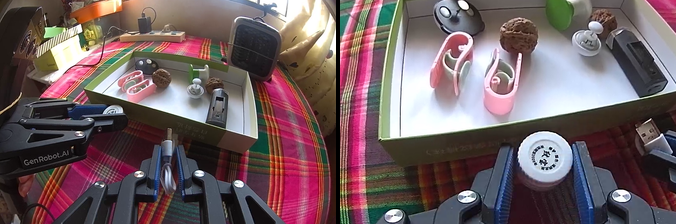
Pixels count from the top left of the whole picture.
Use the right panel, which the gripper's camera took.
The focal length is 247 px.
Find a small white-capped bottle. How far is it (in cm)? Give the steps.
Location: (544, 161)
Opposite edges: (545, 131), (545, 189)
Span in the image = 189 - 131 = 58 px
True span ≈ 2.8 cm
Depth = focal length · true span / span in the image = 247 · 2.8 / 58 = 11.9 cm
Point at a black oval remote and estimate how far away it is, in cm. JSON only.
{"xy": [458, 14], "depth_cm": 18.7}
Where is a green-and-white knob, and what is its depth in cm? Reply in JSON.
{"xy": [566, 9], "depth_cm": 20.5}
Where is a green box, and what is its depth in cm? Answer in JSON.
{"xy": [462, 142], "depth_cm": 11.7}
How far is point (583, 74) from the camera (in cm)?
19.7
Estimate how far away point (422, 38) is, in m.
0.188
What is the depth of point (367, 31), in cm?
18.3
